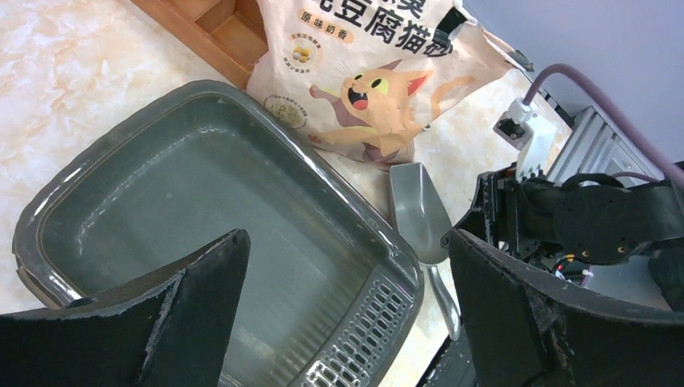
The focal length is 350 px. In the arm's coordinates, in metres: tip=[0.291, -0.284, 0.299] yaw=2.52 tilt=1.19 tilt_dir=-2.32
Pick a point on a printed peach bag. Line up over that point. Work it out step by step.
Printed peach bag: at (362, 72)
Where the gripper would land: (275, 277)
Error right in the picture: about 0.058 m
Error up in the picture: about 0.192 m
Picture right, in the arm's axes = (cos(yaw), sin(yaw)) = (cos(2.52), sin(2.52)) = (-0.813, 0.582)
Picture up, in the arm's axes = (-sin(yaw), cos(yaw)) = (-0.582, -0.813)
Move = error right * picture right + error up * picture up = 0.058 * (-0.813, 0.582) + 0.192 * (-0.582, -0.813) = (-0.159, -0.122) m
New position = tip + move = (0.291, -0.284) + (-0.159, -0.122) = (0.132, -0.406) m
Distance to move = sqrt((-0.159)^2 + (-0.122)^2) = 0.200 m
Lined up to begin with (within 0.02 m)? 0.200 >= 0.02, so no
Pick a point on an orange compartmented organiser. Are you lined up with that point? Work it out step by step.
Orange compartmented organiser: at (217, 26)
Where the gripper would land: (275, 277)
Error right in the picture: about -0.099 m
Error up in the picture: about 0.318 m
Picture right, in the arm's axes = (cos(yaw), sin(yaw)) = (cos(2.52), sin(2.52)) = (-0.813, 0.582)
Picture up, in the arm's axes = (-sin(yaw), cos(yaw)) = (-0.582, -0.813)
Move = error right * picture right + error up * picture up = -0.099 * (-0.813, 0.582) + 0.318 * (-0.582, -0.813) = (-0.105, -0.316) m
New position = tip + move = (0.291, -0.284) + (-0.105, -0.316) = (0.186, -0.600) m
Distance to move = sqrt((-0.105)^2 + (-0.316)^2) = 0.333 m
Lined up (within 0.02 m)? 0.333 >= 0.02, so no
